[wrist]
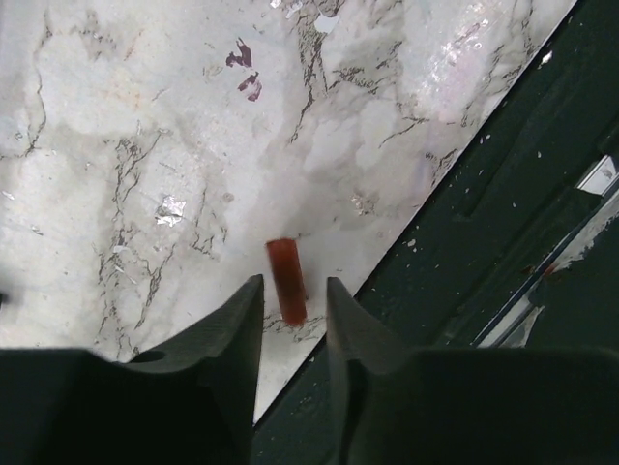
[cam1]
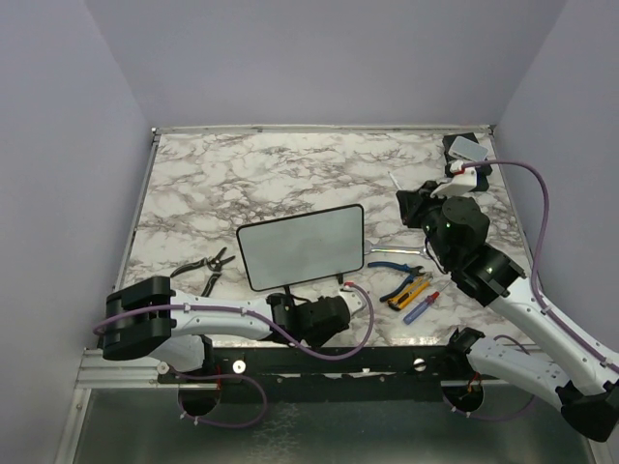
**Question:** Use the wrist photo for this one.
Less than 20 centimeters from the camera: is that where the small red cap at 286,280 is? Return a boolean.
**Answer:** true

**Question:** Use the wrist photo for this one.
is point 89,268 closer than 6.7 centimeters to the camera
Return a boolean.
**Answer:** false

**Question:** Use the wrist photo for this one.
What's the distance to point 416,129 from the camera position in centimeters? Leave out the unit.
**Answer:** 15.0

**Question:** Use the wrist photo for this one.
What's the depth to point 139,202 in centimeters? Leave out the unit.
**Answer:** 15.8

